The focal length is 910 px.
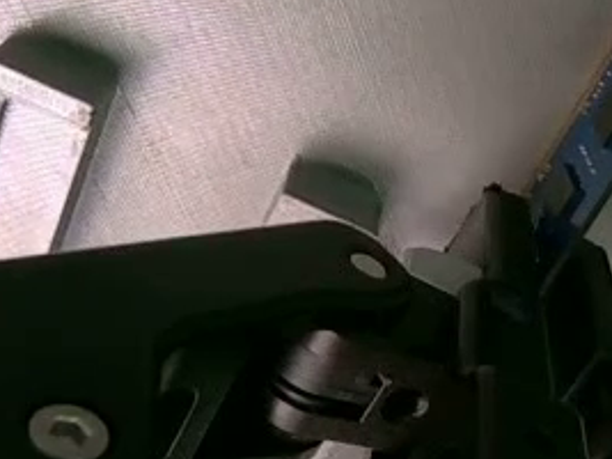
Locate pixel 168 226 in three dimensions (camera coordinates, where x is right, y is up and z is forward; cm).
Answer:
(-2.3, 0.0, 16.5)

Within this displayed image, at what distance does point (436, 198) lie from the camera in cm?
15.7

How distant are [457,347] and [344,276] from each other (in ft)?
0.054

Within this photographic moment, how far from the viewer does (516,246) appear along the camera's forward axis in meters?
0.132

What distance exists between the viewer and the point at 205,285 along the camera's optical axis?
0.100 m

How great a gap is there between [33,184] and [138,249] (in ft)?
0.189

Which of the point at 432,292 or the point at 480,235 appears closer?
the point at 432,292

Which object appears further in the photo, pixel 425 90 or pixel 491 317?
pixel 425 90

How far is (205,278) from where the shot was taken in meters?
0.100

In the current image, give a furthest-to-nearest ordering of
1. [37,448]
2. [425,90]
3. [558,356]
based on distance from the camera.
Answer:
[425,90] → [558,356] → [37,448]

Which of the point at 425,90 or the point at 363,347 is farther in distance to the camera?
the point at 425,90

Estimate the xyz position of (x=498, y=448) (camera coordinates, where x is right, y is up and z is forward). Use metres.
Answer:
(0.019, -0.021, 0.085)

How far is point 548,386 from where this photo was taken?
0.101m

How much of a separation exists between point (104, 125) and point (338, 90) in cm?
3.9

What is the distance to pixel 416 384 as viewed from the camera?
10.7 centimetres

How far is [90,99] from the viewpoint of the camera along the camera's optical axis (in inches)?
5.79

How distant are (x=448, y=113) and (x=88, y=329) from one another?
8.1cm

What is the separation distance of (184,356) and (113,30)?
0.075 metres

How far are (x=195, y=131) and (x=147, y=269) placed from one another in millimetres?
61

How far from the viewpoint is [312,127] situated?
15.4 centimetres

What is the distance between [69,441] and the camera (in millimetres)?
75

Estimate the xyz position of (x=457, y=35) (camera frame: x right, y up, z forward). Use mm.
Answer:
(24, 30, 145)

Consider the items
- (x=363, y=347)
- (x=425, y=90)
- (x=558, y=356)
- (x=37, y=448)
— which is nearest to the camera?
(x=37, y=448)
